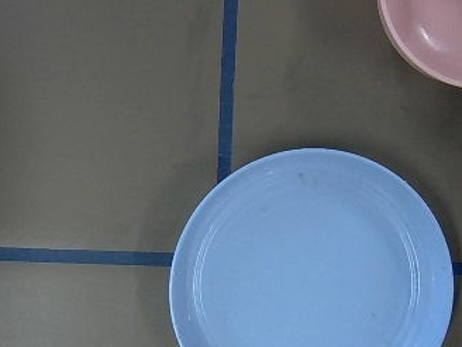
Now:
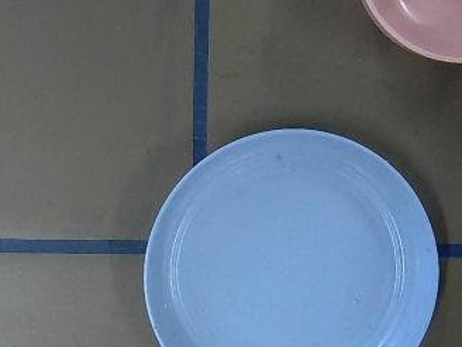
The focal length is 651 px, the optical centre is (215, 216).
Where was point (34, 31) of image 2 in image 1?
[69, 50]
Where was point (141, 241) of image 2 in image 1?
[166, 254]
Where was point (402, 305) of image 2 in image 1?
[417, 320]
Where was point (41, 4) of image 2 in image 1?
[76, 24]
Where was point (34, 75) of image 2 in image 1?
[67, 91]
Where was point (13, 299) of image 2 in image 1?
[40, 307]
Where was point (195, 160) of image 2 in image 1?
[219, 176]
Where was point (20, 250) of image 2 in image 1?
[48, 260]
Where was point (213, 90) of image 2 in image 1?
[239, 110]
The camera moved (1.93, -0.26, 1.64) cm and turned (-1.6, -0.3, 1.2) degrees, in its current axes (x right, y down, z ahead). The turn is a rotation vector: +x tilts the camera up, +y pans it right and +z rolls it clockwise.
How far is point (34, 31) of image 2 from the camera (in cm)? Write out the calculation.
Same point in image 1: (69, 50)
Lens distortion: small
With the camera's turn undone = (69, 50) rotated by (1.6, 0.3, -1.2) degrees = (68, 34)
Disparity in x = 68 − 34 = 34 px
Pixels from centre = 68 − 215 = -147 px
Depth = (focal length × move right − pixels from centre × move ahead) ÷ disparity = (651 × 1.93 − (-147) × 1.64) ÷ 34 = (1256.43 − (-241.08)) ÷ 34 = 1497.51 ÷ 34 = 44.0 cm
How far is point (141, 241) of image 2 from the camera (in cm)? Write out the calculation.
Same point in image 1: (166, 254)
Lens distortion: small
With the camera's turn undone = (166, 254) rotated by (1.6, 0.3, -1.2) degrees = (170, 237)
Disparity in x = 170 − 141 = 29 px
Pixels from centre = 170 − 215 = -45 px
Depth = (focal length × move right − pixels from centre × move ahead) ÷ disparity = (651 × 1.93 − (-45) × 1.64) ÷ 29 = (1256.43 − (-73.8)) ÷ 29 = 1330.23 ÷ 29 = 45.9 cm
